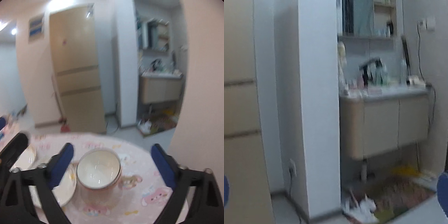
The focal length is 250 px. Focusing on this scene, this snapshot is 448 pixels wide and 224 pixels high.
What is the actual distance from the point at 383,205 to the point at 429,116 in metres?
0.796

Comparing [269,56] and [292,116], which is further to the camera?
[269,56]

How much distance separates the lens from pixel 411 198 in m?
1.827

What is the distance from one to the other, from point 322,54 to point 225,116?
2.083 feet

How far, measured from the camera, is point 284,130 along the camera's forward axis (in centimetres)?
168.4

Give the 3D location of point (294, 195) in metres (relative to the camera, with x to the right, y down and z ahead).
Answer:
(-0.296, 0.598, 1.715)

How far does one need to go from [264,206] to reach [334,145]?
55.9 cm

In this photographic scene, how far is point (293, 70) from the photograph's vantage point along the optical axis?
4.639 ft

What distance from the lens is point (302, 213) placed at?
1.640 meters

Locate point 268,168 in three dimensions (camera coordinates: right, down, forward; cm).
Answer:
(-50.2, 42.2, 179.2)

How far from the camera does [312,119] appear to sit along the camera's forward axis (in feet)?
4.676

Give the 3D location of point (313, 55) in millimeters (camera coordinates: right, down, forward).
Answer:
(-124, -312, 1358)

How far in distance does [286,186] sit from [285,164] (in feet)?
0.651

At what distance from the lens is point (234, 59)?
1081mm

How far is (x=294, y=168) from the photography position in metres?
1.624

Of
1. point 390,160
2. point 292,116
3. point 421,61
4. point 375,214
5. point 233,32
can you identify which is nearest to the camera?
point 233,32

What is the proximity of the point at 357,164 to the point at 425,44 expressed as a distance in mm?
1215

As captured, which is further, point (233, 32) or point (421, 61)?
point (421, 61)

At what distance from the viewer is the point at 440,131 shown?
2.024 m

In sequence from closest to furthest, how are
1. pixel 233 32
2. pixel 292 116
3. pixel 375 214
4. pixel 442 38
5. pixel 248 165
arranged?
pixel 233 32
pixel 248 165
pixel 292 116
pixel 375 214
pixel 442 38

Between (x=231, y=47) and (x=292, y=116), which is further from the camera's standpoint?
(x=292, y=116)

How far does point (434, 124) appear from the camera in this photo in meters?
2.067

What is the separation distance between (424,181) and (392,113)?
80.8 centimetres
